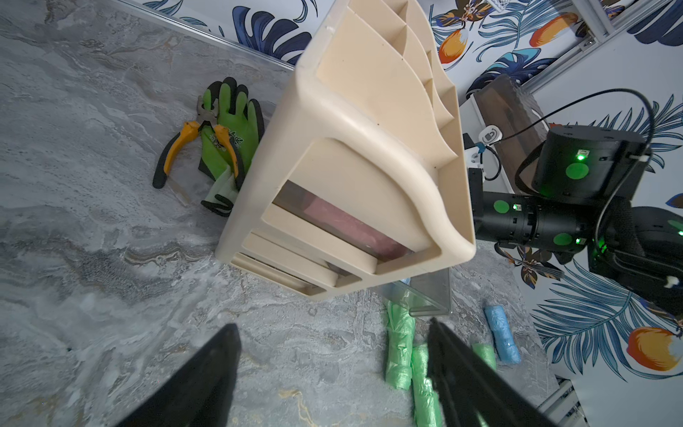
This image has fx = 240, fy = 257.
- Report the horizontal and vertical correction that brings the gripper in line with the beige organizer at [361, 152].
Options: 1 centimeter to the right, 6 centimeters down | 1 centimeter to the right, 6 centimeters up
- 1 centimeter to the right, 6 centimeters up
- Still short of the beige organizer after the jaws advance 7 centimeters straight ahead?
Options: Yes | No
- No
